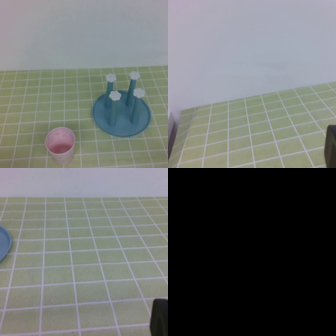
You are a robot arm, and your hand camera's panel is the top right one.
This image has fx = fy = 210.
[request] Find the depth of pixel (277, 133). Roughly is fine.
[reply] Approx. 41 cm.
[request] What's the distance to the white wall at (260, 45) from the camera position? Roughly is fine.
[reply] Approx. 50 cm.
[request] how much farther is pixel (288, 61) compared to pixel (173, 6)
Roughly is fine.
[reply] Approx. 8 cm.
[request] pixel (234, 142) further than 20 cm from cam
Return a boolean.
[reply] True
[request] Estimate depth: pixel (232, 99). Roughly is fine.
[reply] Approx. 57 cm.
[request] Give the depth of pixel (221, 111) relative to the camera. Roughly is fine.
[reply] Approx. 53 cm.
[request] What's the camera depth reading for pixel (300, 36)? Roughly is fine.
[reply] Approx. 50 cm.
